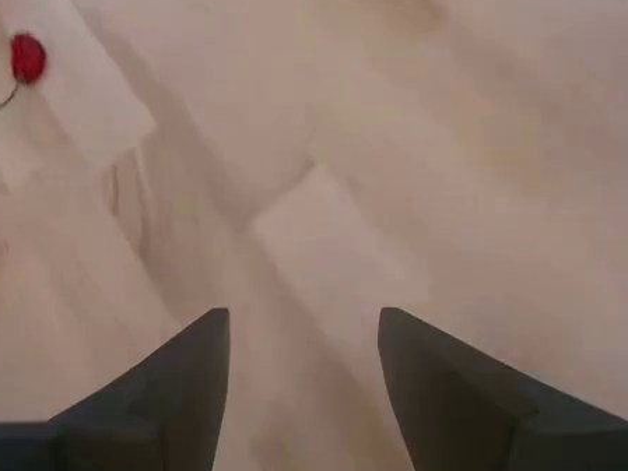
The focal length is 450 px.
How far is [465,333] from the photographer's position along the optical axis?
0.17 m

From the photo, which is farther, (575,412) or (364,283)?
(364,283)

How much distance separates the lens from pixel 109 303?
0.683 feet

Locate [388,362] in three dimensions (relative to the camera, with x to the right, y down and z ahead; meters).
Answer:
(0.016, 0.028, 0.102)

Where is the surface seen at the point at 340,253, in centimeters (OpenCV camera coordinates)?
(1.1, 0.8, 19.2)

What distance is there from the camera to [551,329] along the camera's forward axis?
0.551 feet

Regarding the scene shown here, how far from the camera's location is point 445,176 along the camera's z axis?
0.634ft

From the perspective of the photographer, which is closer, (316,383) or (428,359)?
(428,359)

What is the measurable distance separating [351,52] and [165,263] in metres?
0.14

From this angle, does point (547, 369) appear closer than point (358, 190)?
Yes

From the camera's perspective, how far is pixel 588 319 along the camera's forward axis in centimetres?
16.7

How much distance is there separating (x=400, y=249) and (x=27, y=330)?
0.19m

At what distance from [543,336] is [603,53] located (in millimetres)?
118

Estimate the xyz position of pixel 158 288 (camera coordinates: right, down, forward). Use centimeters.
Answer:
(-7.3, 2.5, 20.5)

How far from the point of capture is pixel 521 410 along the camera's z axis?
0.06 metres

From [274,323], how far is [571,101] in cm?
14.9

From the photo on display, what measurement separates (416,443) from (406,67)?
0.563 ft

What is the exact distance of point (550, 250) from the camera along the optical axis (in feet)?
0.58

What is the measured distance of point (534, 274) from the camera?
17.5 cm

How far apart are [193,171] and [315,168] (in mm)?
61

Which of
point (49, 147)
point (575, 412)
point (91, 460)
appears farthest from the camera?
point (49, 147)

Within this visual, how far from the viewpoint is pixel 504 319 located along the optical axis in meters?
0.17

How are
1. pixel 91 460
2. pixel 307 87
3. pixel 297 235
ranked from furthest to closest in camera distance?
pixel 307 87, pixel 297 235, pixel 91 460
